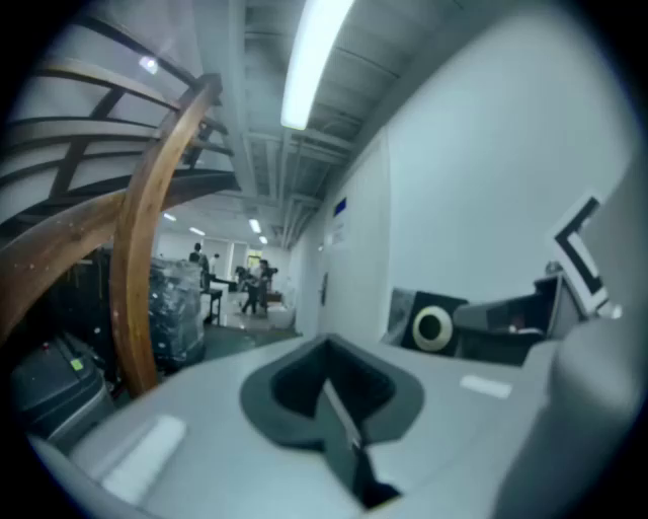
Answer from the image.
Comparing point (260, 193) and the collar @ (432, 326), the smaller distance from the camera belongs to the collar @ (432, 326).
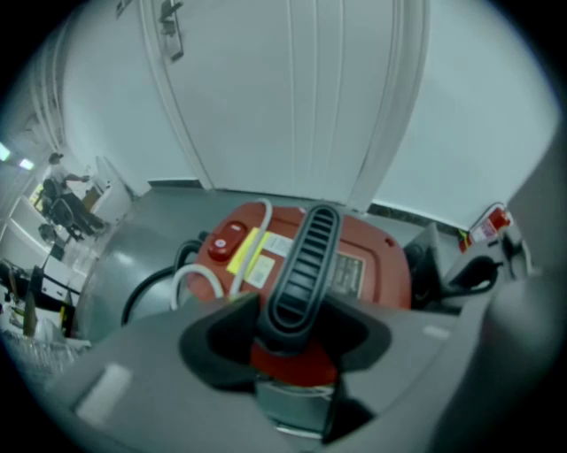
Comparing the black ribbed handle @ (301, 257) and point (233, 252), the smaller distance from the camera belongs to the black ribbed handle @ (301, 257).
